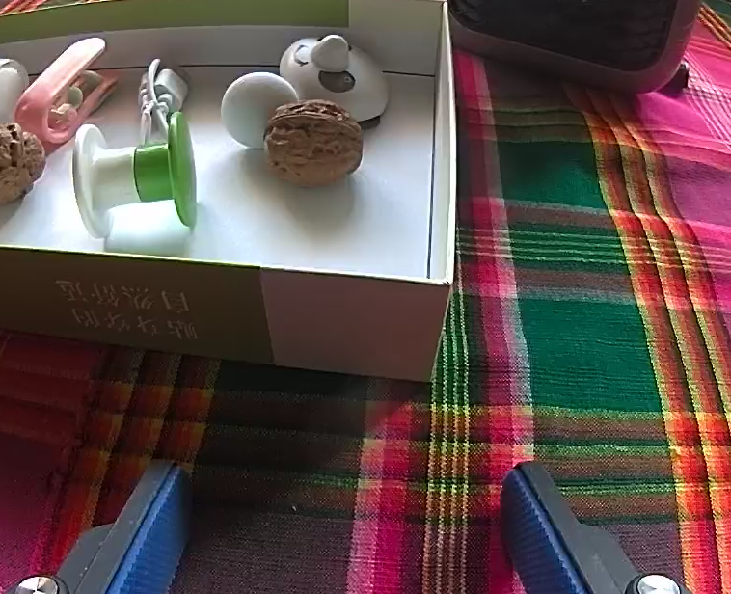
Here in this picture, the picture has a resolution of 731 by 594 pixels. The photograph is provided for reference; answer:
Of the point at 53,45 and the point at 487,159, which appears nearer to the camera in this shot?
the point at 487,159

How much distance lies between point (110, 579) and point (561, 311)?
12.7 centimetres

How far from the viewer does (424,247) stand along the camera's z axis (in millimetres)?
167

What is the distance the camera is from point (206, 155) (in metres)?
0.192

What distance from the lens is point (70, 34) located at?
0.722 feet

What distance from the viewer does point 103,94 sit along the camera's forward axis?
8.38 inches

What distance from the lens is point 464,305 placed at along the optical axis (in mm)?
155

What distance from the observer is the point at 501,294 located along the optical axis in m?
0.159

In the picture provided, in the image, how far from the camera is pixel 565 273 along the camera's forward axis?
0.165m

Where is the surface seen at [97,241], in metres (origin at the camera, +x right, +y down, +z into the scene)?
(-0.080, -0.017, 0.166)

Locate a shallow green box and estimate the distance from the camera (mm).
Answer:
(115, 304), 127 mm

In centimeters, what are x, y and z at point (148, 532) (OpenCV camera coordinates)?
(-3.5, 3.8, 8.7)

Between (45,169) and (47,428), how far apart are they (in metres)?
0.108

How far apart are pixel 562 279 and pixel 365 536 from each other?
92 millimetres

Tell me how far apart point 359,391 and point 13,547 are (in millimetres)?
89

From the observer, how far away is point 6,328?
142 mm
